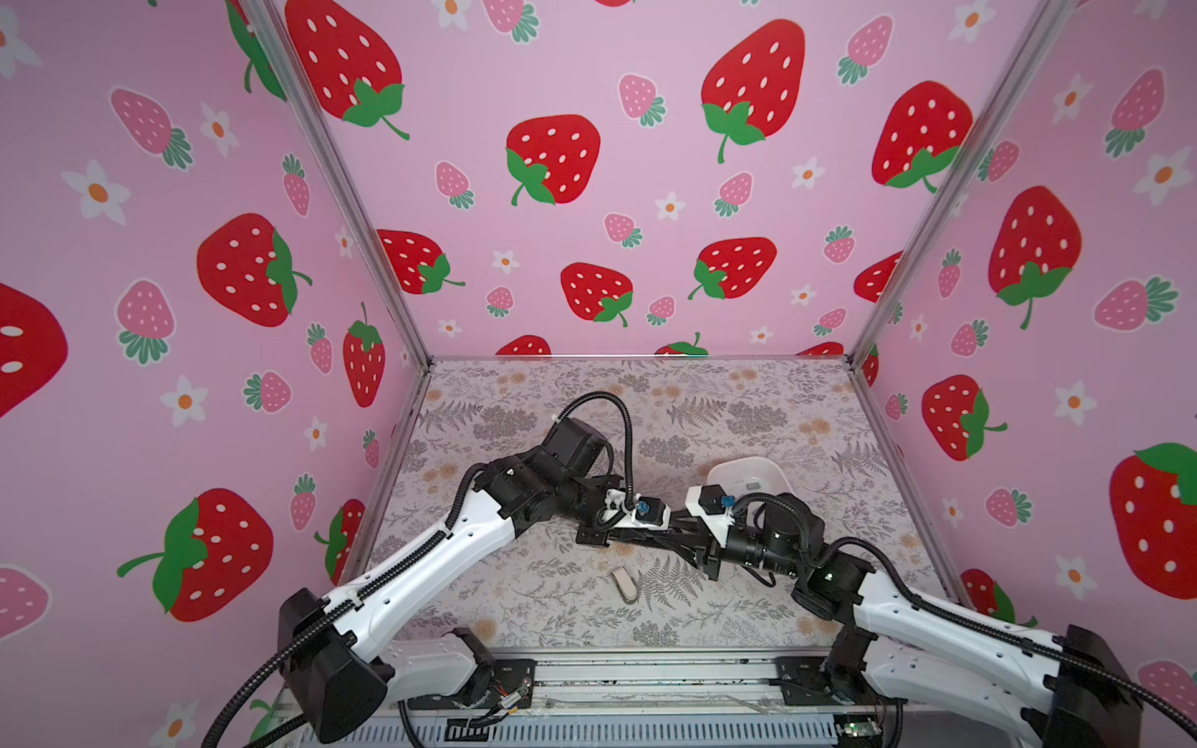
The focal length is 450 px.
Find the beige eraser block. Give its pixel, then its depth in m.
(621, 578), 0.843 m
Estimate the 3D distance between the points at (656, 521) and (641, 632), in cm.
35.4
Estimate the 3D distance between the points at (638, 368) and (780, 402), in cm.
37.6
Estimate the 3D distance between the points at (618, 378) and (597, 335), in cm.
13.0
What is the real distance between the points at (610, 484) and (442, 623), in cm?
45.0
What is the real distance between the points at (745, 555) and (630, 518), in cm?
17.9
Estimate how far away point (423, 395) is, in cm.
117.8
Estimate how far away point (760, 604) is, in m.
0.840
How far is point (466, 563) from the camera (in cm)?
48.4
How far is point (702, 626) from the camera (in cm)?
81.6
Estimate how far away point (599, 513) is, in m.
0.620
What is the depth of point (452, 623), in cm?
82.0
